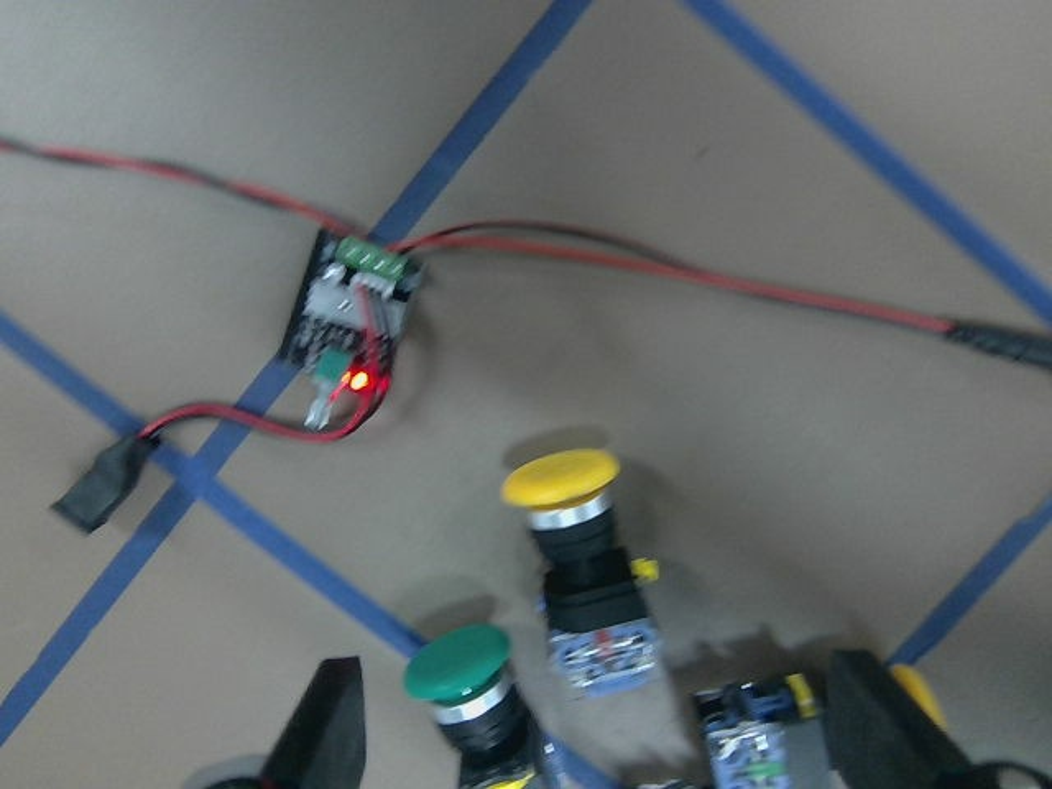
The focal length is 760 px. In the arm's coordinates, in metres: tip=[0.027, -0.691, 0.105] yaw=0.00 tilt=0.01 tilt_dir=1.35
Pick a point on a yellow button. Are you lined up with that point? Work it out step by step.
Yellow button: at (567, 477)
Spot straight below the gripper: (571, 554)
Offset right in the image ≈ 0.000 m
Offset up in the image ≈ 0.025 m
Image right, in the arm's axes = (cos(yaw), sin(yaw)) = (cos(0.00), sin(0.00)) = (1.000, 0.000)
Image up, in the arm's axes = (-sin(yaw), cos(yaw)) = (0.000, 1.000)
Move = offset right × image right + offset up × image up = 0.000 × (1.000, 0.000) + 0.025 × (0.000, 1.000) = (0.000, 0.025) m
Goal = tip + move = (0.027, -0.691) + (0.000, 0.025) = (0.027, -0.666) m
Length of the move = √(0.000² + 0.025²) = 0.025 m
Lined up (within 0.02 m)? 0.025 ≥ 0.02, so no
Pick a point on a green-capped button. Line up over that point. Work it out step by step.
Green-capped button: at (454, 669)
Spot straight below the gripper: (571, 554)
Offset right in the image ≈ -0.038 m
Offset up in the image ≈ -0.038 m
Image right, in the arm's axes = (cos(yaw), sin(yaw)) = (cos(0.00), sin(0.00)) = (1.000, 0.000)
Image up, in the arm's axes = (-sin(yaw), cos(yaw)) = (0.000, 1.000)
Move = offset right × image right + offset up × image up = -0.038 × (1.000, 0.000) + (-0.038) × (0.000, 1.000) = (-0.038, -0.038) m
Goal = tip + move = (0.027, -0.691) + (-0.038, -0.038) = (-0.011, -0.729) m
Length of the move = √((-0.038)² + (-0.038)²) = 0.054 m
Lined up already (within 0.02 m)? 0.054 ≥ 0.02, so no
